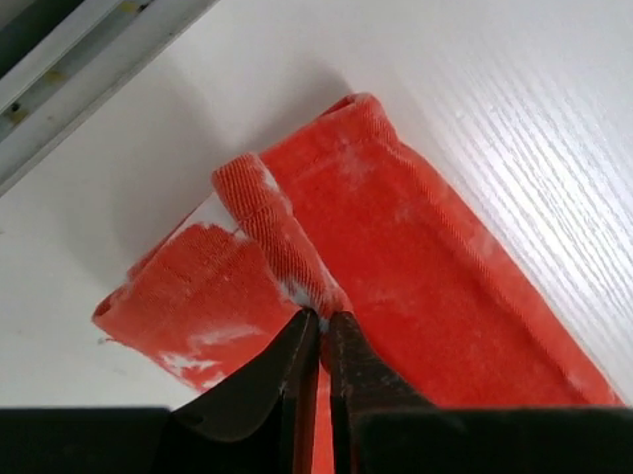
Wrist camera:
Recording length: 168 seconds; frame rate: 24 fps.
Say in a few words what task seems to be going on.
Picking up or folding fabric
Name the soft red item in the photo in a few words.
A piece of cloth
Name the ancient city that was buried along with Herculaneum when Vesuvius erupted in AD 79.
Pompeii
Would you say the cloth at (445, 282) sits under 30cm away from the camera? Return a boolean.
True
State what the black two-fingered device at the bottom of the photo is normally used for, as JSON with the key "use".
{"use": "gripping and moving objects"}
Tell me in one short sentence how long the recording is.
The recording is 168 seconds long.
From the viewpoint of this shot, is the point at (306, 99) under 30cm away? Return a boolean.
True
